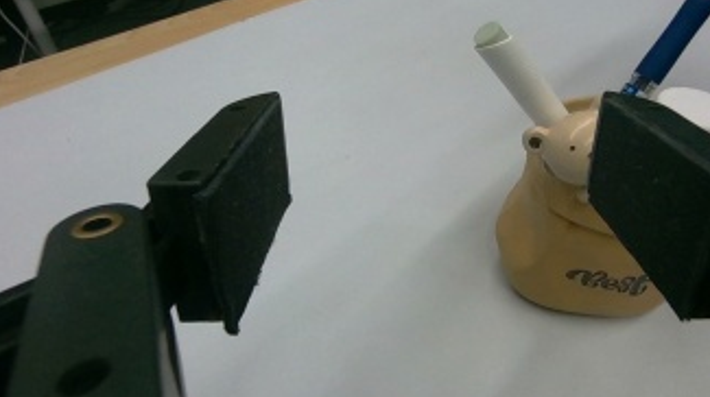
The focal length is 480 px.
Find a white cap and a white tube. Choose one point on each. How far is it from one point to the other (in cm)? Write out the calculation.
White cap: at (706, 110), depth ≈ 16.2 cm
White tube: at (507, 59), depth ≈ 15.6 cm
Difference across the image ≈ 7.2 cm
Depth difference = 16.2 − 15.6 = 0.6 cm
Straight-line distance = √(difference across the image² + depth difference²) = √(7.2² + 0.6²) = 7.2 cm
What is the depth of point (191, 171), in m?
0.06
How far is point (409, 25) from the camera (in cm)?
44.0
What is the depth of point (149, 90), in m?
0.36
